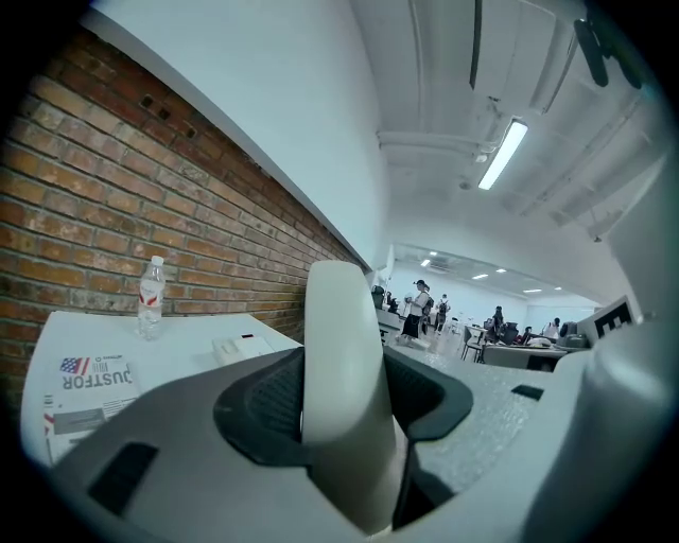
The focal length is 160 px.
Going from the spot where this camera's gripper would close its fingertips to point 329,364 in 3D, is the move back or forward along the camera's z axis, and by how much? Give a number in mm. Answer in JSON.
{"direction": "back", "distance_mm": 29}

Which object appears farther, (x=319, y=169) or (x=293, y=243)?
(x=293, y=243)

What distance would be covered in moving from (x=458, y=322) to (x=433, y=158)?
413.8 cm

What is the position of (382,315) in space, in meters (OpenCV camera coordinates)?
(0.558, 0.602, 2.072)

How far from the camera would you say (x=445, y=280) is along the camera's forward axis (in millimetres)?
4063

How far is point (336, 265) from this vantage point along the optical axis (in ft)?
0.395

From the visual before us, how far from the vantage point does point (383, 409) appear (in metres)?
0.069

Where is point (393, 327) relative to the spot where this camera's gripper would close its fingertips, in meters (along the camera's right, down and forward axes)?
(0.548, 0.549, 1.502)

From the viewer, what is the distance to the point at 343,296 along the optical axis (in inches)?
4.02

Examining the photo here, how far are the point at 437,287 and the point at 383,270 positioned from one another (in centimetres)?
181.1

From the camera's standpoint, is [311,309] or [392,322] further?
[392,322]

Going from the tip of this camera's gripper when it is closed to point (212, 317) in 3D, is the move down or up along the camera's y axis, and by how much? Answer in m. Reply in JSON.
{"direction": "down", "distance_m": 0.147}

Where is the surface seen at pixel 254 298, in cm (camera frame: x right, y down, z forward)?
(-46.5, 14.9, 79.2)

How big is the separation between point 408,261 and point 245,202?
14.997 feet

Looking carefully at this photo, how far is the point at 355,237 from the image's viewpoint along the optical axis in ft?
5.435

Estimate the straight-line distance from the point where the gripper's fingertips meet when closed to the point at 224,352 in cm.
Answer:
38.5

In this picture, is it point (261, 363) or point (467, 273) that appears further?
point (467, 273)

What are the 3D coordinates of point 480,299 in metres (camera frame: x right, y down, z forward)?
(3.872, 0.805, 3.609)

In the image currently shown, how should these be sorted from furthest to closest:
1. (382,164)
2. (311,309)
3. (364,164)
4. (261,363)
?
1. (382,164)
2. (364,164)
3. (311,309)
4. (261,363)

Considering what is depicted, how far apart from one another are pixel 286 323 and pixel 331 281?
1148 millimetres

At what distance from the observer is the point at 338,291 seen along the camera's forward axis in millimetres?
105

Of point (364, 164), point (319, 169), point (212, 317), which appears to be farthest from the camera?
point (364, 164)

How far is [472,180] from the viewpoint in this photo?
1.808 meters

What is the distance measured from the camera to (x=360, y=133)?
113.4 cm

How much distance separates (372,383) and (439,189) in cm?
336.2

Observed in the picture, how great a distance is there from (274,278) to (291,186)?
1.704ft

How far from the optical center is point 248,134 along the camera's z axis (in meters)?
0.394
